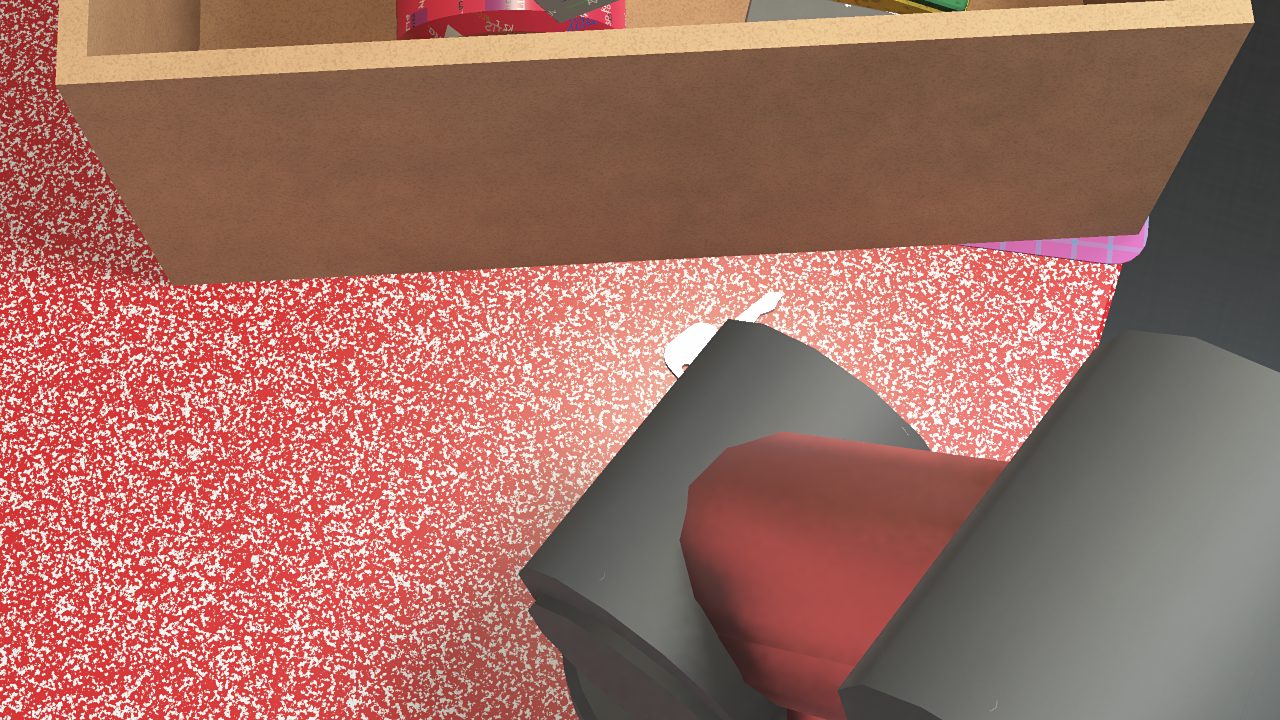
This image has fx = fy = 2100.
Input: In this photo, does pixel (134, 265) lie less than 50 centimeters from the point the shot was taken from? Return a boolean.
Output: false
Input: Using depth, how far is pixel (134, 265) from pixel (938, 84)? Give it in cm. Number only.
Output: 33.0
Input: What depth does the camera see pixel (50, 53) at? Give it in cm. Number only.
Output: 85.7
